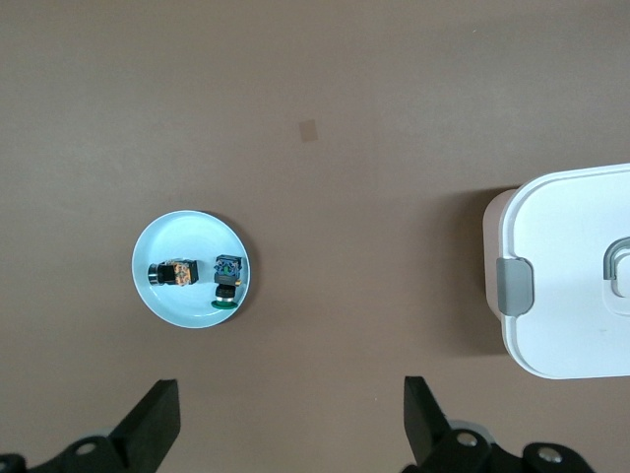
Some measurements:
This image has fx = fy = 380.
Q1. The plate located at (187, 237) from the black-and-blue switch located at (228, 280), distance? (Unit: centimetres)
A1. about 9.6 cm

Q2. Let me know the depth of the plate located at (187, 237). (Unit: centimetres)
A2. about 58.8 cm

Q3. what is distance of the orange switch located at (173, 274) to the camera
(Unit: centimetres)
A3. about 56.6 cm

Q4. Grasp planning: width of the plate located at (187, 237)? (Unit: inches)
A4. about 7.4 in

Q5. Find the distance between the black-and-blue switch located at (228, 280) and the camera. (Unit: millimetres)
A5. about 566 mm

